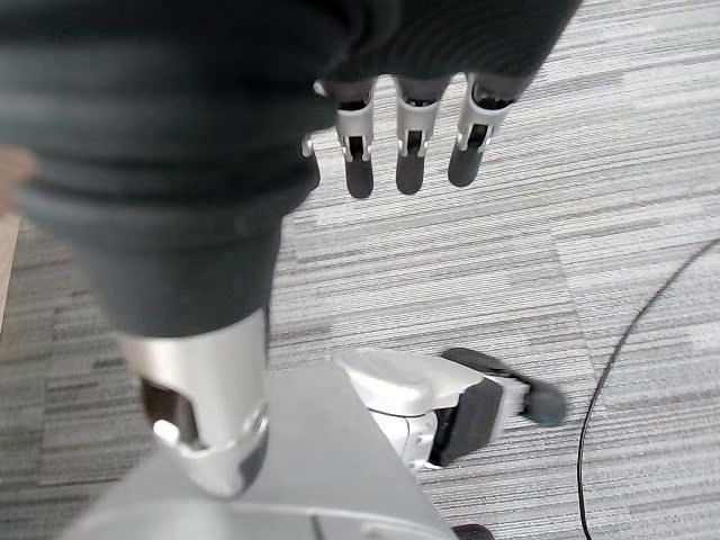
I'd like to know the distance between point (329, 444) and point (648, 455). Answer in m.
Approximately 0.585 metres.
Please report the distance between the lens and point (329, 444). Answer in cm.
Approximately 12.0 centimetres.
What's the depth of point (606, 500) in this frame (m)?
Approximately 0.479 metres.
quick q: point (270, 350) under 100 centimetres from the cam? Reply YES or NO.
YES.
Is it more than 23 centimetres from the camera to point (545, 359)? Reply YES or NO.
YES.
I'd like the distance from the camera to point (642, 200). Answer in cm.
Approximately 56.1 centimetres.
